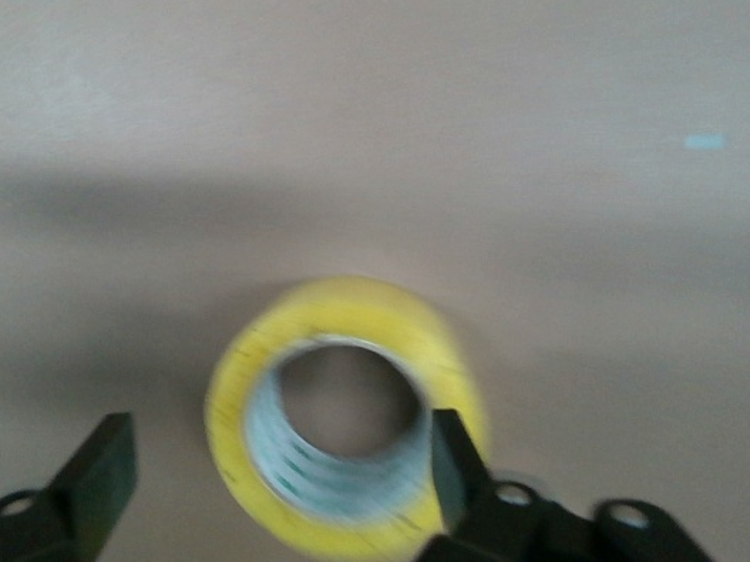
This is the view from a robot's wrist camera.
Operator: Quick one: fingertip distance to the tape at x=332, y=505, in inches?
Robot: Distance is 3.4 in.
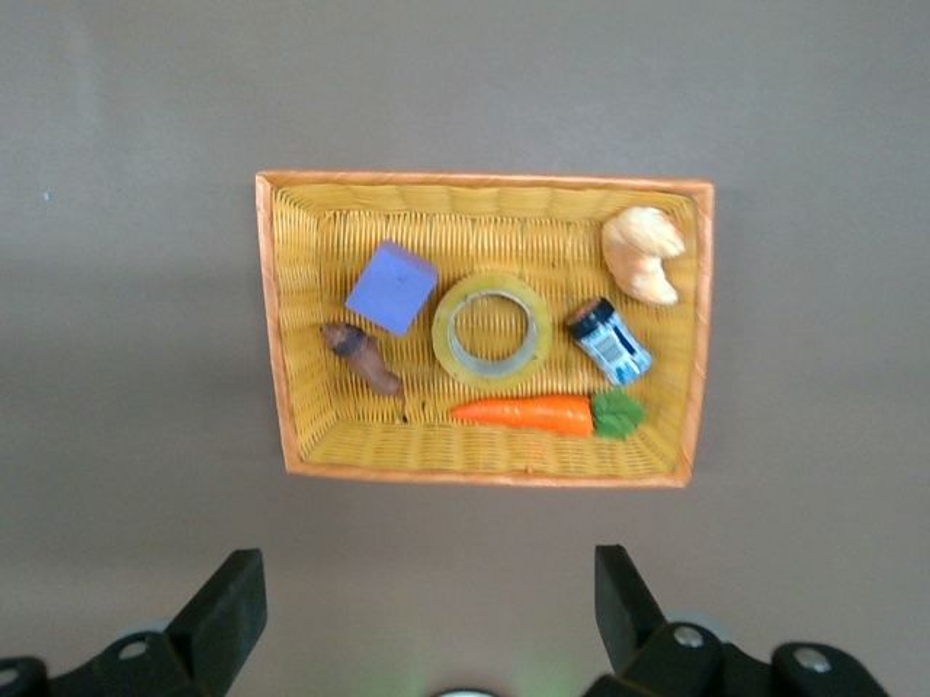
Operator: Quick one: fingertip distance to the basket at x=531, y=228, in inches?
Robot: Distance is 16.7 in.
